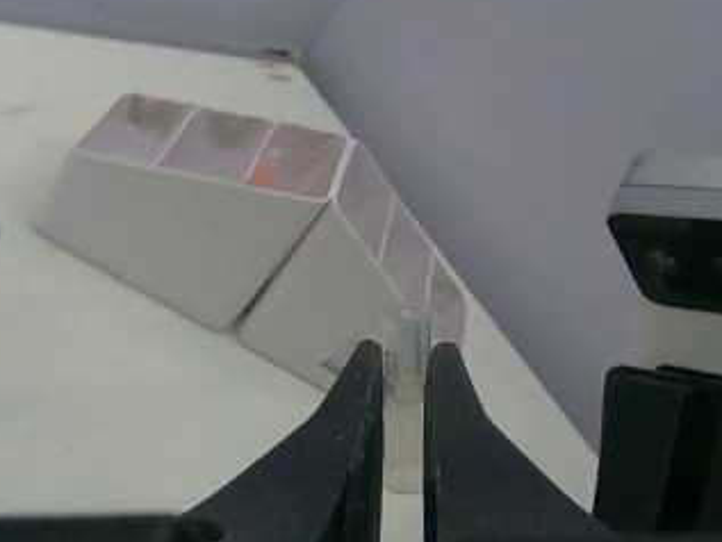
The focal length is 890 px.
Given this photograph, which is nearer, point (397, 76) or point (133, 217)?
point (133, 217)

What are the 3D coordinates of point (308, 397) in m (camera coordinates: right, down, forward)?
(-0.007, 0.017, 0.121)

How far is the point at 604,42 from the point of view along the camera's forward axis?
0.794m

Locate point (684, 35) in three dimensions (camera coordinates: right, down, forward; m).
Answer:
(0.282, -0.206, 0.746)

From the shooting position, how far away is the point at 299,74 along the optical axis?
965 mm

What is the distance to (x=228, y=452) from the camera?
55.1cm

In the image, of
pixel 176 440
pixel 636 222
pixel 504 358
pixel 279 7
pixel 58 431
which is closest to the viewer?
pixel 636 222

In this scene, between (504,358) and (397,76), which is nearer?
(504,358)

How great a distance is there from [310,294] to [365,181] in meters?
0.096

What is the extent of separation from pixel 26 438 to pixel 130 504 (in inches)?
2.54

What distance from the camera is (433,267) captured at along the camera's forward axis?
657 mm

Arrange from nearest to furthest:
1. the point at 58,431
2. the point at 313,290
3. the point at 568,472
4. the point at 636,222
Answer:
the point at 568,472
the point at 636,222
the point at 58,431
the point at 313,290

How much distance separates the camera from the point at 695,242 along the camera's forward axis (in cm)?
21.6

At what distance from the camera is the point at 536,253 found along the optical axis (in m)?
0.852

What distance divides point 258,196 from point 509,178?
0.383m

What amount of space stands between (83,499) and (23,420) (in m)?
0.055

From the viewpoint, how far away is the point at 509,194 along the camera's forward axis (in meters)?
0.868

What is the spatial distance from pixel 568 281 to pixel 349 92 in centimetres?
33.6

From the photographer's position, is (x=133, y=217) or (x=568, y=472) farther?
(x=133, y=217)

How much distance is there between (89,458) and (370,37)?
2.014 feet

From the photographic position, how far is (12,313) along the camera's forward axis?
538mm

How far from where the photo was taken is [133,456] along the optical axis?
0.514 m

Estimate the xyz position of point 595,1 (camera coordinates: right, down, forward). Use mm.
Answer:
(217, -249, 798)
